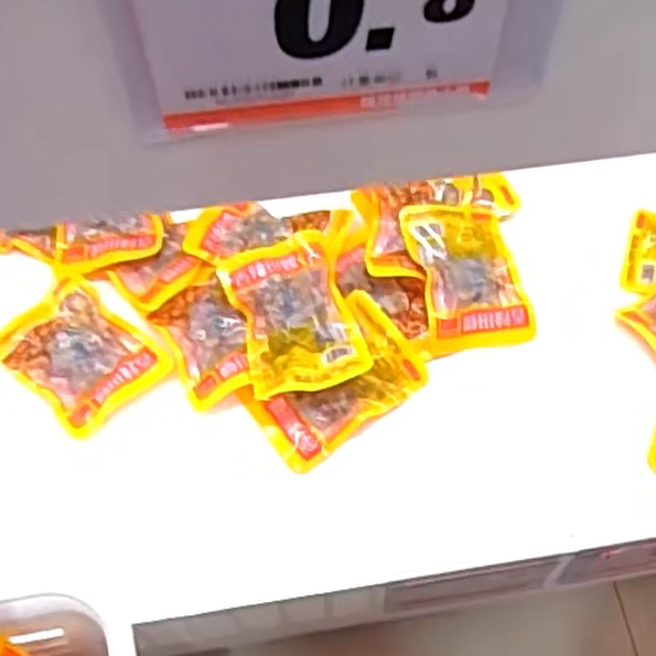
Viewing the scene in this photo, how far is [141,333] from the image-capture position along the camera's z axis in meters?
0.592

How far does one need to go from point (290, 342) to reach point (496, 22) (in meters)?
0.395

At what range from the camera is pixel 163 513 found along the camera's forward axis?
549 millimetres

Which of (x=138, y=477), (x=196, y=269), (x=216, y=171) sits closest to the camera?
(x=216, y=171)

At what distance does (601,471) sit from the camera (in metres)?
0.551

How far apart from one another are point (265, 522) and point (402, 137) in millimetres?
376

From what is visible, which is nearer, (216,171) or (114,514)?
(216,171)

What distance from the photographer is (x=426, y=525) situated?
0.542 metres

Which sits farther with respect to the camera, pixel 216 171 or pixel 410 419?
pixel 410 419

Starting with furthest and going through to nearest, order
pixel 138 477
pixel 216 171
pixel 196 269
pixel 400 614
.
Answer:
pixel 196 269 → pixel 138 477 → pixel 400 614 → pixel 216 171

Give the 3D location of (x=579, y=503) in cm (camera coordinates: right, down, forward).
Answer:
(16.7, 11.6, 54.1)

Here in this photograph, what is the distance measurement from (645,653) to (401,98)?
21.07 inches

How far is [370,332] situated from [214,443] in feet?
0.433

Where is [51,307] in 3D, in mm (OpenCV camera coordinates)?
(-198, -15, 607)

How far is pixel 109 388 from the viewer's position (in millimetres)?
574

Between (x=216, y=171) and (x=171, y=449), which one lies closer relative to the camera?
(x=216, y=171)

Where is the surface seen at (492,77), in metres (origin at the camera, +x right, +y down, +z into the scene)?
(0.041, -0.062, 0.205)

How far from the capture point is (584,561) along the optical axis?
46.3 centimetres

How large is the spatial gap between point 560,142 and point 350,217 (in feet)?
1.381

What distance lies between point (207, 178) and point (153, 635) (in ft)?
1.085

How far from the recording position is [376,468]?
1.837 feet

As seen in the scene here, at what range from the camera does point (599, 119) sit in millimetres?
220

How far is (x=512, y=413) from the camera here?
1.894ft
